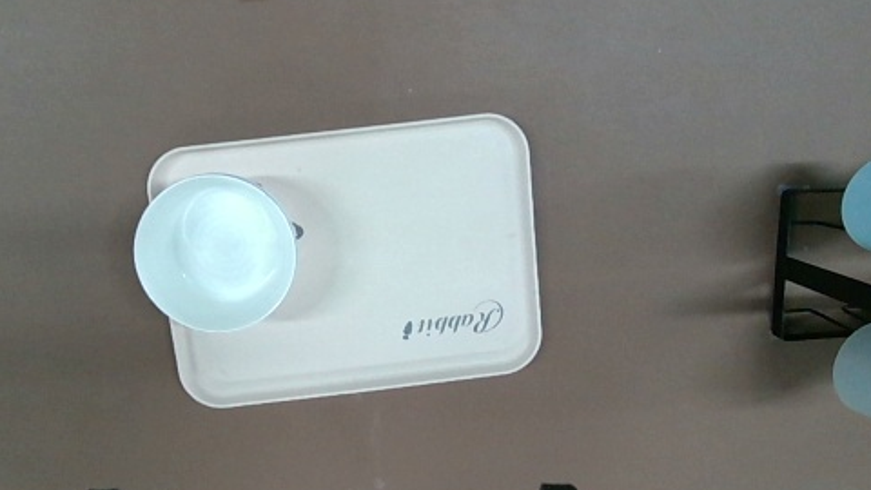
Operator: In the real world, how wide is the light blue cup @ x=215, y=249, in cm? Return JSON.
Robot: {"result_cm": 11.8}
Operator: Please tell me the depth of the light blue cup @ x=215, y=249 as seen from the camera. Give it in cm. Return JSON.
Robot: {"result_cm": 55.9}
